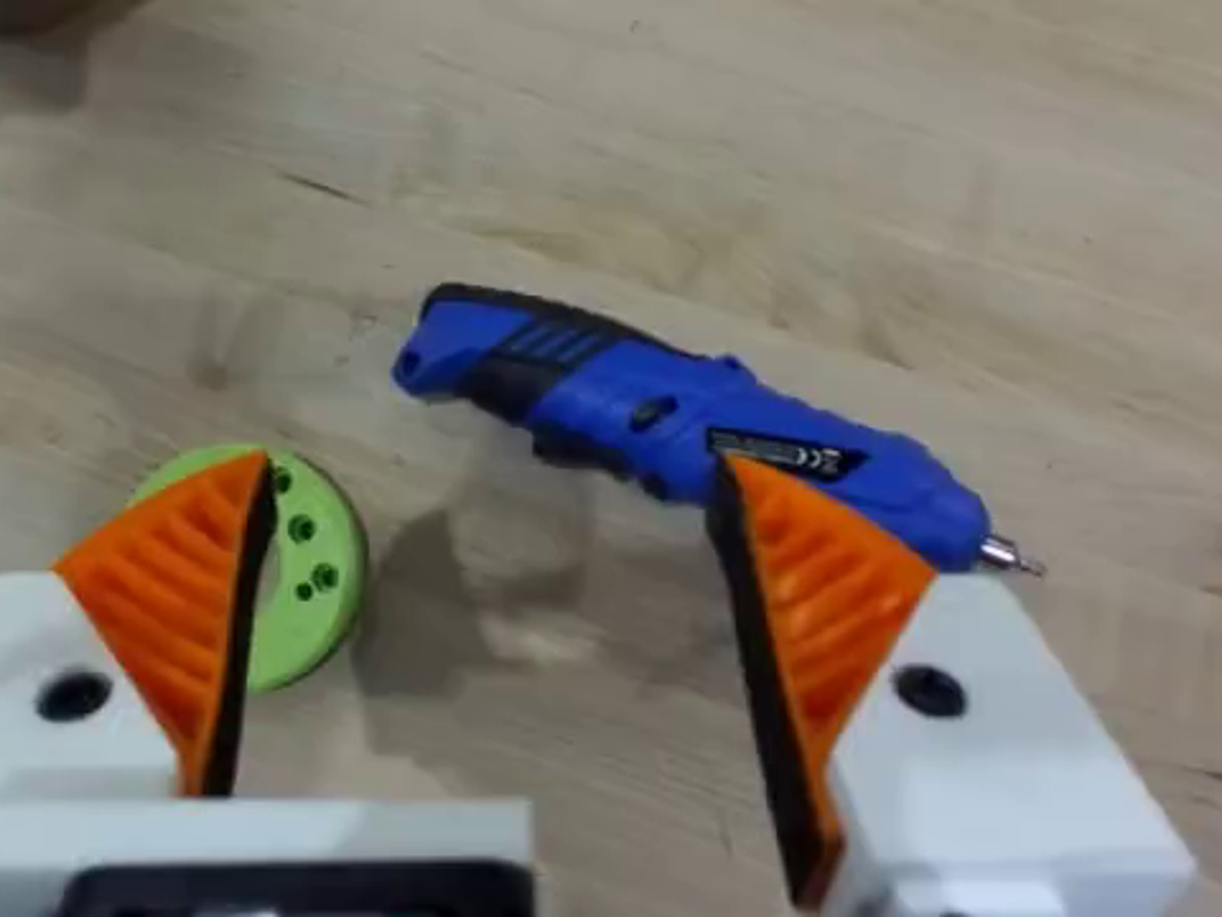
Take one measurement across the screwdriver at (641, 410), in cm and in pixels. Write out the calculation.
Real span ~ 19.1 cm
Edges: (408, 336), (990, 523)
Span in the image = sqrt((990 - 408)**2 + (523 - 336)**2) = 611 px
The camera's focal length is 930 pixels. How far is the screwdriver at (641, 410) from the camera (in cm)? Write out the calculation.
Depth = focal length * real span / span in the image = 930 * 19.1 / 611 = 29.1 cm
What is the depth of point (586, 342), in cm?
30.3
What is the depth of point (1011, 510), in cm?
32.4
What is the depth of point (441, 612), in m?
0.329
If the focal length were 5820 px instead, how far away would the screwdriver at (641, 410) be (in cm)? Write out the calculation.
Depth = focal length * real span / span in the image = 5820 * 19.1 / 611 = 181.9 cm
